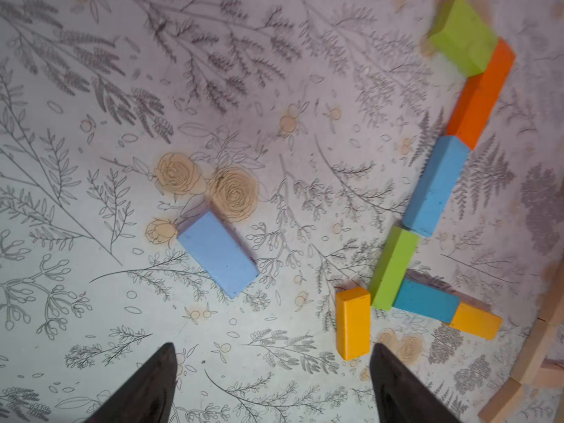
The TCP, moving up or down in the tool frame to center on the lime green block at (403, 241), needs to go 3.4 cm down.
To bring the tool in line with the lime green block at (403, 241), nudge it right.
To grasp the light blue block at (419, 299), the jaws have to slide right.
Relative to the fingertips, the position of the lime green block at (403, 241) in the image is higher.
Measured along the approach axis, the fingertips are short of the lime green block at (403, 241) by 12.9 cm.
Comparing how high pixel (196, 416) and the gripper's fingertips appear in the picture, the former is lower.
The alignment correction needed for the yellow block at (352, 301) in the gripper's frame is 6.9 cm right and 7.3 cm down.
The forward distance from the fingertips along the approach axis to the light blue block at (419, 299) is 12.0 cm.
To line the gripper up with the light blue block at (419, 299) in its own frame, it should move 14.7 cm right and 9.4 cm down.
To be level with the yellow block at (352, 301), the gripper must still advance 9.8 cm.
